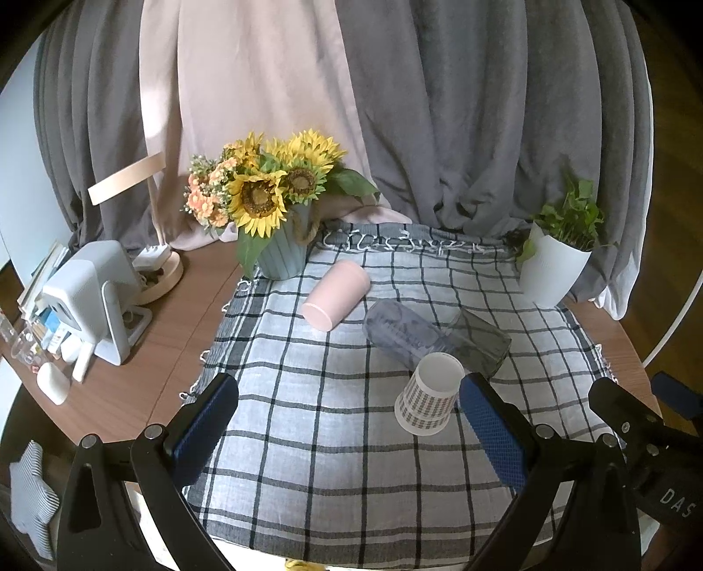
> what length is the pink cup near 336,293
0.122 metres.
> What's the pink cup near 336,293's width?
0.070 metres.
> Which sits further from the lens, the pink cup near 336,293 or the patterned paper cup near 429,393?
The pink cup.
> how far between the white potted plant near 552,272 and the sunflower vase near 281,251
0.506 metres.
